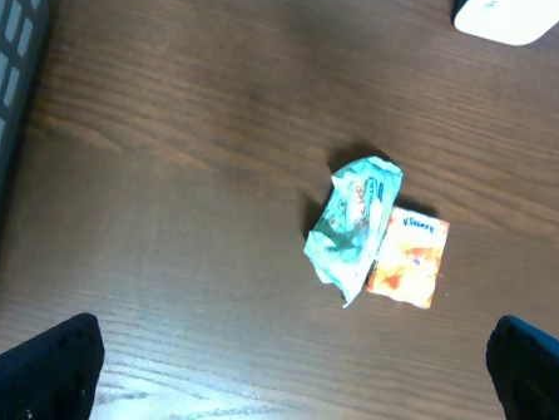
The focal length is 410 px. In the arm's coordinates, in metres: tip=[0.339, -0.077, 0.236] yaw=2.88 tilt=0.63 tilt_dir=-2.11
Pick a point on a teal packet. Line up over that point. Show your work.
Teal packet: at (341, 250)
Going straight down, the gripper lands at: (230, 279)
Offset right in the image ≈ 0.082 m
Offset up in the image ≈ 0.024 m
Image right, in the arm's axes = (cos(yaw), sin(yaw)) = (cos(2.88), sin(2.88)) = (-0.966, 0.259)
Image up, in the arm's axes = (-sin(yaw), cos(yaw)) = (-0.259, -0.966)
Move = offset right × image right + offset up × image up = 0.082 × (-0.966, 0.259) + 0.024 × (-0.259, -0.966) = (-0.085, -0.002) m
New position = tip + move = (0.339, -0.077) + (-0.085, -0.002) = (0.254, -0.079) m
Length of the move = √((-0.085)² + (-0.002)²) = 0.085 m
Already lined up (within 0.02 m)? 0.085 ≥ 0.02, so no
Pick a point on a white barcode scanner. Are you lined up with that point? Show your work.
White barcode scanner: at (513, 0)
Going straight down, the gripper lands at: (230, 279)
Offset right in the image ≈ 0.235 m
Offset up in the image ≈ 0.243 m
Image right, in the arm's axes = (cos(yaw), sin(yaw)) = (cos(2.88), sin(2.88)) = (-0.966, 0.259)
Image up, in the arm's axes = (-sin(yaw), cos(yaw)) = (-0.259, -0.966)
Move = offset right × image right + offset up × image up = 0.235 × (-0.966, 0.259) + 0.243 × (-0.259, -0.966) = (-0.290, -0.174) m
New position = tip + move = (0.339, -0.077) + (-0.290, -0.174) = (0.049, -0.251) m
Length of the move = √((-0.290)² + (-0.174)²) = 0.338 m
Lined up (within 0.02 m)? 0.338 ≥ 0.02, so no
